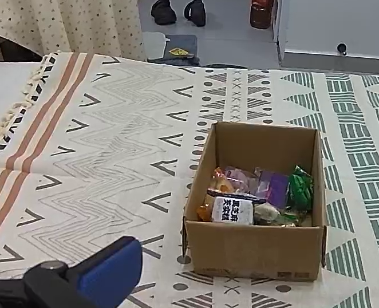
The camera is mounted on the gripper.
How far would I have to move to get from the open cardboard box located at (252,248) to the spot at pixel (159,121) in a straight line? No need to be exact. -> About 40 cm.
Judge whether the spot at pixel (333,68) lies more than 300 cm away from the camera. -> Nope.
Compute the norm of the vector from the spot at pixel (23,38) to the spot at pixel (333,68). No need to be exact. -> About 140 cm.
Quick one: the open cardboard box located at (252,248) nearer the lens than the spot at pixel (23,38)? -> Yep.
What's the range from the camera to the spot at pixel (214,0)? No need to be exact. -> About 260 cm.
Check which of the spot at pixel (283,163) and the spot at pixel (340,78) is farther from the camera. -> The spot at pixel (340,78).
Which is at a greater distance from the camera, the spot at pixel (159,121) or the spot at pixel (335,216)? -> The spot at pixel (159,121).
